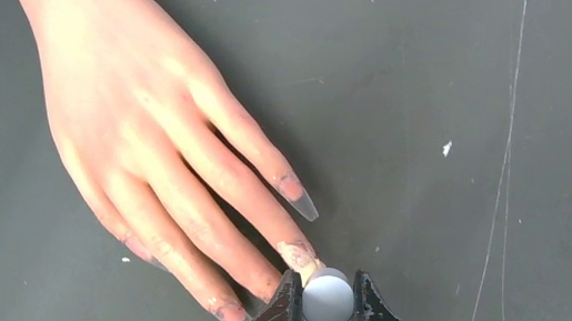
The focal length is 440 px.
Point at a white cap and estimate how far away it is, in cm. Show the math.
Location: (328, 297)
Endpoints: (303, 299), (353, 299)
Size in pixels = 353 - 303 = 50 px
True size ≈ 1.4 cm
Depth = focal length * true size / size in pixels = 440 * 1.4 / 50 = 12.3 cm
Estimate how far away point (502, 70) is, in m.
0.184
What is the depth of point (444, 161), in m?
0.185
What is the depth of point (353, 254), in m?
0.189
